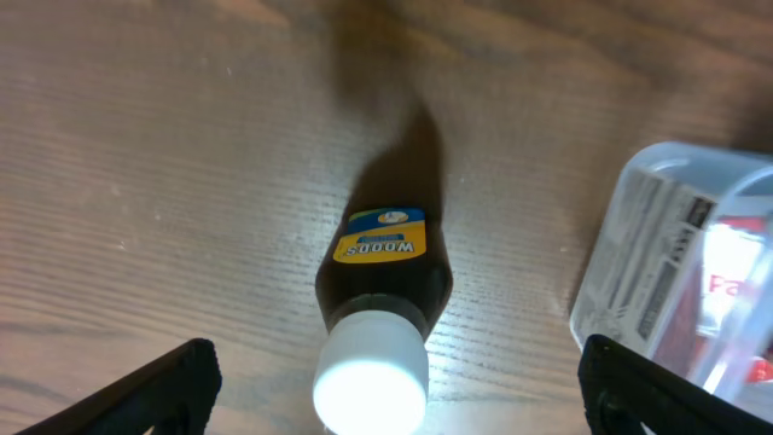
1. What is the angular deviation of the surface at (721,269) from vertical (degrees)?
79
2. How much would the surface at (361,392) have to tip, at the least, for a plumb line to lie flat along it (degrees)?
85
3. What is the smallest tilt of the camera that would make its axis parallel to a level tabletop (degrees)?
70
